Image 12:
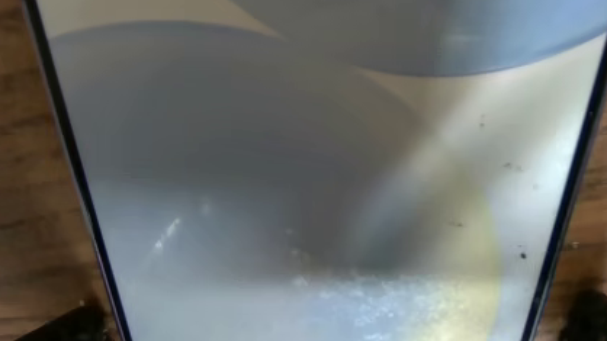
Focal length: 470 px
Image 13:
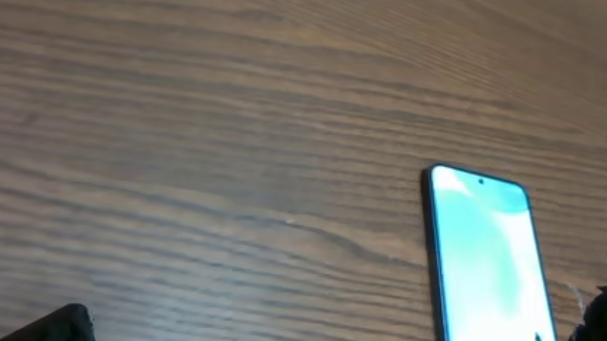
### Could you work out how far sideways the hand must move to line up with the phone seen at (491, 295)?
right: 3.4 inches

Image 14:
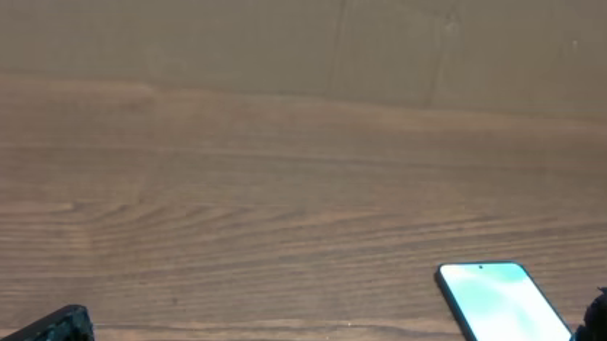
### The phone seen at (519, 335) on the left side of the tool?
nope

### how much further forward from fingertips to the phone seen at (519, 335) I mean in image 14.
6.5 inches

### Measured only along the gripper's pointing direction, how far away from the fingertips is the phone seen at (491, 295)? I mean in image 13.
4.7 inches

